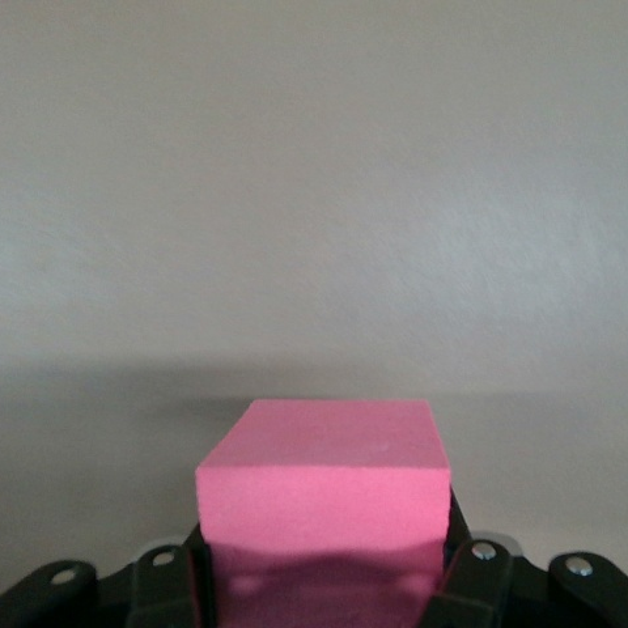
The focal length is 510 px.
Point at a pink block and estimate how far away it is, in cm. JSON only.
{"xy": [322, 493], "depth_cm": 11.6}
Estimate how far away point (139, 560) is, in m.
0.11
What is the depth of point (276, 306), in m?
0.27
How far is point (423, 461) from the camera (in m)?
0.12
